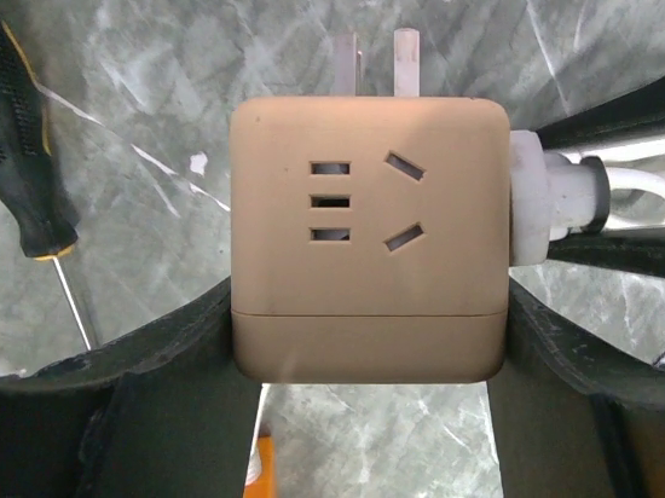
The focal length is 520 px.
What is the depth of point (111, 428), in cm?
6.1
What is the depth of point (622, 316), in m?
0.273
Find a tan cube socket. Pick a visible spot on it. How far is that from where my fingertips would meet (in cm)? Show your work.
Where the fingertips would meet: at (379, 272), depth ≈ 14.9 cm
Tan cube socket: at (371, 174), depth ≈ 10.0 cm
Forward = object depth − fingertip depth = 10.0 − 14.9 = -4.9 cm
Right of the fingertips ≈ 0.0 cm
Down from the fingertips ≈ -2.4 cm
Total distance = √(forward² + right² + down²) = √((-4.9)² + 0.0² + (-2.4)²) = 5.5 cm
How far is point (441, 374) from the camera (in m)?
0.104
